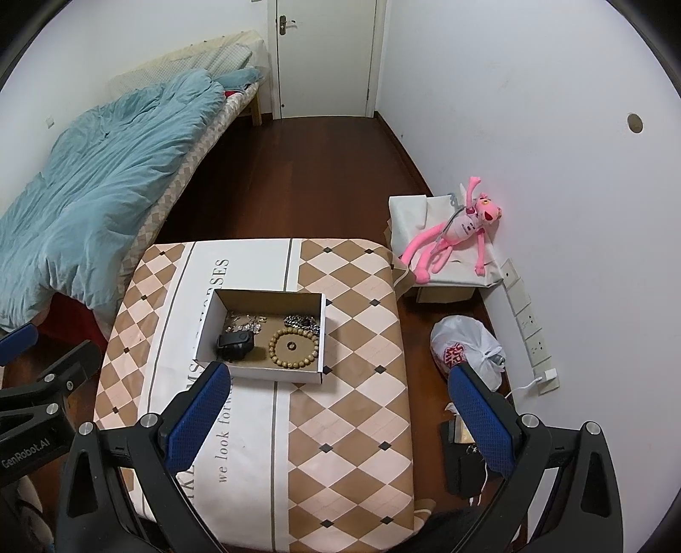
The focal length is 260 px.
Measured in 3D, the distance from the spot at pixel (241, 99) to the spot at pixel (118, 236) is 1.31 meters.
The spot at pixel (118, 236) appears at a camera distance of 0.45 meters.
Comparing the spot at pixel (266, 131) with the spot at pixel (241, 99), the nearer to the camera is the spot at pixel (241, 99).
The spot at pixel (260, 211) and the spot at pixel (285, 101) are 1.44 meters apart.
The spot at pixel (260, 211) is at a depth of 1.24 meters.
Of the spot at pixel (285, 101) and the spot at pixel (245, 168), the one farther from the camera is the spot at pixel (285, 101).
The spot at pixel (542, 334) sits 0.58 meters from the camera.
